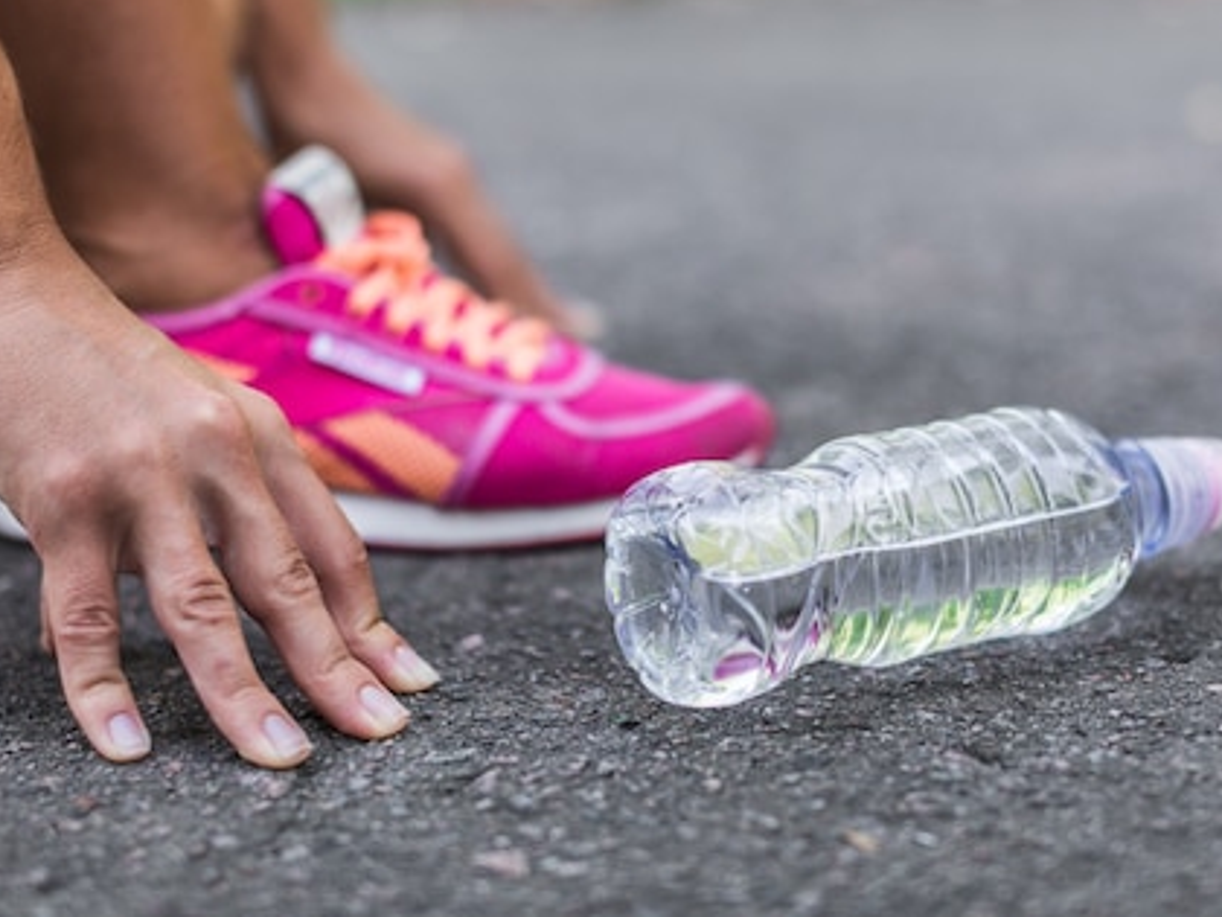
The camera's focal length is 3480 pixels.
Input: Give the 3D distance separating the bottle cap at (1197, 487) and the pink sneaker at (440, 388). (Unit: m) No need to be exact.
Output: 0.23 meters
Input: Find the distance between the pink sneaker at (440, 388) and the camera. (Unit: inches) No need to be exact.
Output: 41 inches
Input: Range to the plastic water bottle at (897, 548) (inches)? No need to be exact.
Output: 37 inches
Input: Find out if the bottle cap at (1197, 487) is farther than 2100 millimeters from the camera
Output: no
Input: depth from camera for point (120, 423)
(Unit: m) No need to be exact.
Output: 0.87 meters
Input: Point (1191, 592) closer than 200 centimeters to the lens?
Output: yes
